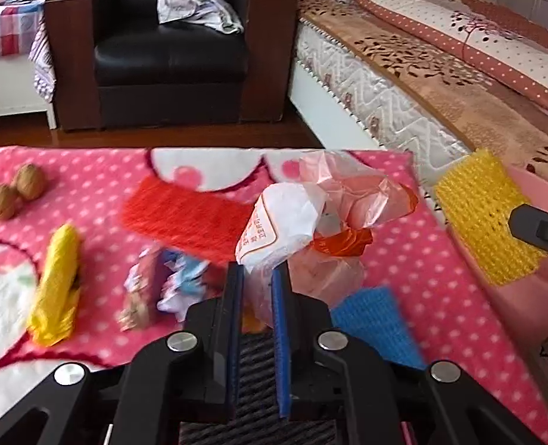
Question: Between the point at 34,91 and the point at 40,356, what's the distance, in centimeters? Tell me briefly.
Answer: Straight line: 130.8 centimeters.

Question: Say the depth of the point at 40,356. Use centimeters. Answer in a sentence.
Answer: That's 20.0 centimeters.

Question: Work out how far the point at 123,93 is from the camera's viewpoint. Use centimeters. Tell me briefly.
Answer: 116.5 centimeters from the camera.

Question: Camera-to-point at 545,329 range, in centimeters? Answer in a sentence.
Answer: It's roughly 28.8 centimeters from the lens.

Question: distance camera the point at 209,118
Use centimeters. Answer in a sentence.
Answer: It's roughly 133.5 centimeters from the lens.

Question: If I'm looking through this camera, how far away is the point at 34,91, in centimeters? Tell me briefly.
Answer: 110.7 centimeters, roughly.

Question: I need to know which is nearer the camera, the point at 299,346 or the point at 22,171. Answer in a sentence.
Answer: Pretty sure it's the point at 299,346.

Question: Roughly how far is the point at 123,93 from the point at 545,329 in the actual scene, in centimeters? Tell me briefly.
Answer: Somewhere around 132.4 centimeters.

